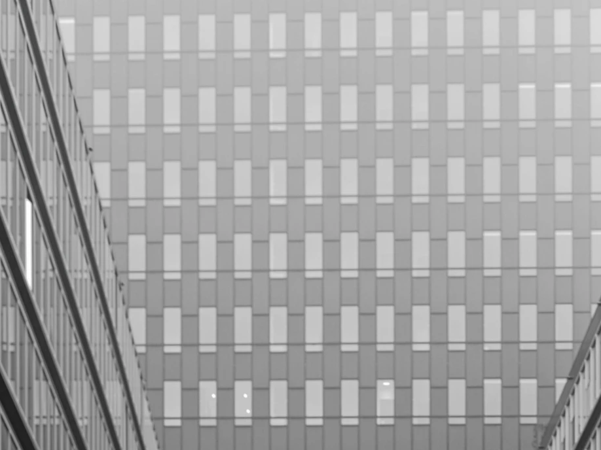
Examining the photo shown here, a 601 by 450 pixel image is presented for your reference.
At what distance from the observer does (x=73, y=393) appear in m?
75.3

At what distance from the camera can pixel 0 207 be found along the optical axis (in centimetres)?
5702

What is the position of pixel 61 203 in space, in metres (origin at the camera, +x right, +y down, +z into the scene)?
(-8.12, -0.76, 73.43)

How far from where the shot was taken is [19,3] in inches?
2499

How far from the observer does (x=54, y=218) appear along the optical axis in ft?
233

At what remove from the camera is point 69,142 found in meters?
76.7

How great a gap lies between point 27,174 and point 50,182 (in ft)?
21.3

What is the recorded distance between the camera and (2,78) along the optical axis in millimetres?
58506

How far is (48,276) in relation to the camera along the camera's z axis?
2696 inches

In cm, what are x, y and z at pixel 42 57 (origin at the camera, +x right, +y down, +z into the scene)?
(-828, -537, 6926)

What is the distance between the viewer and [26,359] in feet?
204

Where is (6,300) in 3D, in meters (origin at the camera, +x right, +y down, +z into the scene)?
(-7.98, 2.05, 58.43)

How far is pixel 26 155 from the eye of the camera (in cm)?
6346
